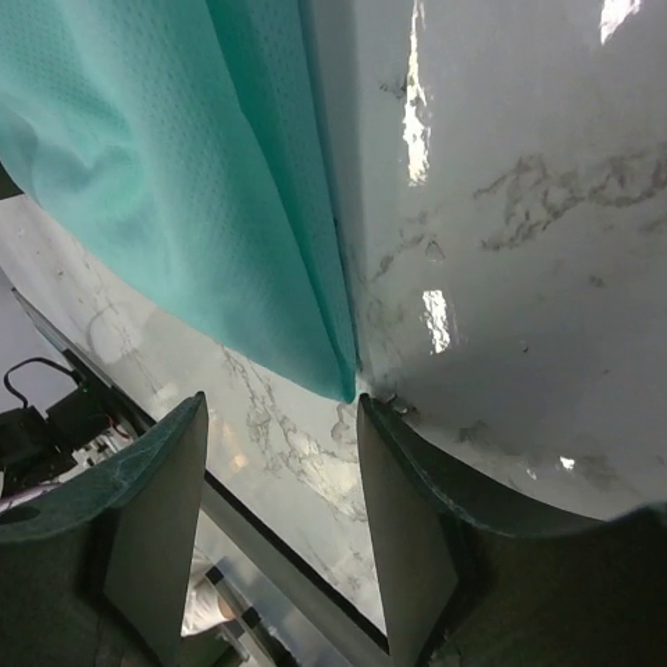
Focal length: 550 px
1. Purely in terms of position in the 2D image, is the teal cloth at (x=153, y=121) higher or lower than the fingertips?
higher
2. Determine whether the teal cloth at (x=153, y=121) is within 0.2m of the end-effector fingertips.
yes
